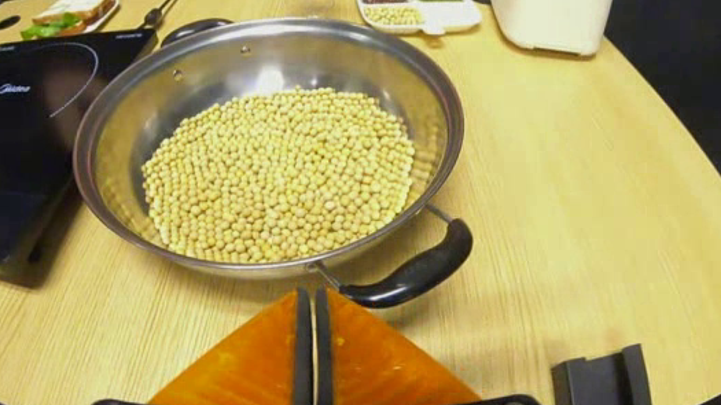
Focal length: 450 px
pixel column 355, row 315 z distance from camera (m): 0.14
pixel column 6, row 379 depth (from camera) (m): 0.19
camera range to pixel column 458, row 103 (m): 0.27
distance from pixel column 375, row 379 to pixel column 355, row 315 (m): 0.04
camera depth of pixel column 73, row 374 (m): 0.21
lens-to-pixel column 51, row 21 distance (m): 0.47
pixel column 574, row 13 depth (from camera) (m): 0.41
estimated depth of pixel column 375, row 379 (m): 0.11
